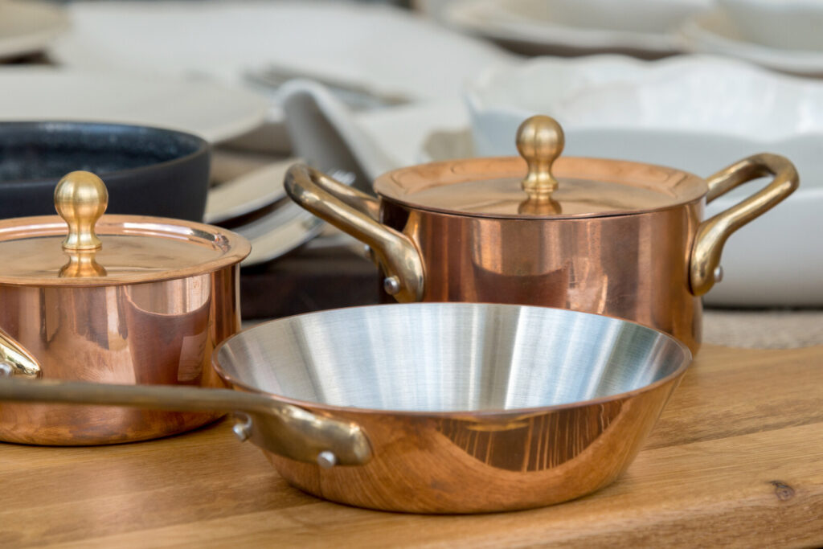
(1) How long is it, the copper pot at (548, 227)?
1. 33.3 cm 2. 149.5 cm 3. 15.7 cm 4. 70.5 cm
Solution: 3. 15.7 cm
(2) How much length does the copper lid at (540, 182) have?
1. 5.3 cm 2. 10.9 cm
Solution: 2. 10.9 cm
